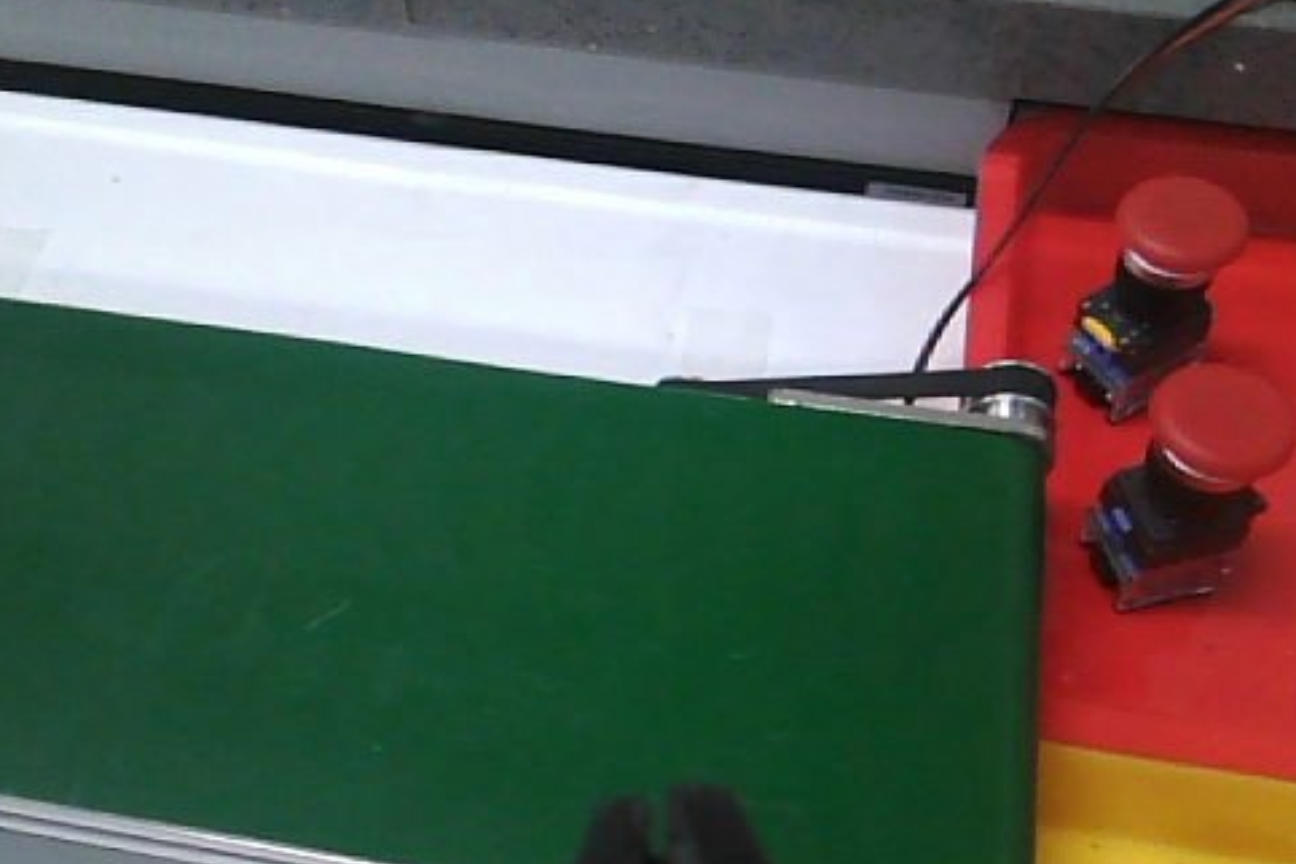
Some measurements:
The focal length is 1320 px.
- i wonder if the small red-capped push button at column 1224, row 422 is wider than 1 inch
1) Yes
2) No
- 1) Yes
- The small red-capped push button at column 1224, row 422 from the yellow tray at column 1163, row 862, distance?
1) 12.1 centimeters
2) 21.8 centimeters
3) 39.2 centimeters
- 1) 12.1 centimeters
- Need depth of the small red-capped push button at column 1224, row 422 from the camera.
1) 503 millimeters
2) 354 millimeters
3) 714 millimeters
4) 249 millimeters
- 2) 354 millimeters
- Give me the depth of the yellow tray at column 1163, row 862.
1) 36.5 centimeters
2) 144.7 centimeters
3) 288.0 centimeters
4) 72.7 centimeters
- 1) 36.5 centimeters
